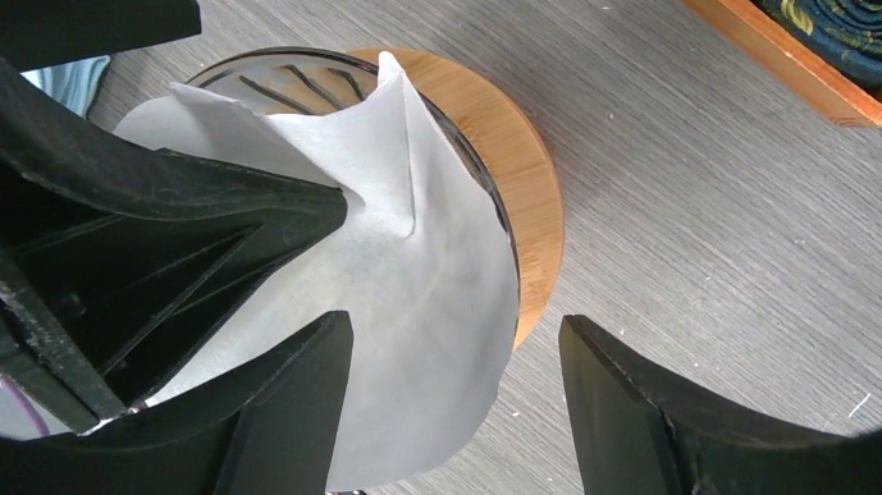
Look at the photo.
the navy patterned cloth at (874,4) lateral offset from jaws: 17.3 centimeters to the right
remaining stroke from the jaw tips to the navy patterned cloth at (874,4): 14.2 centimeters
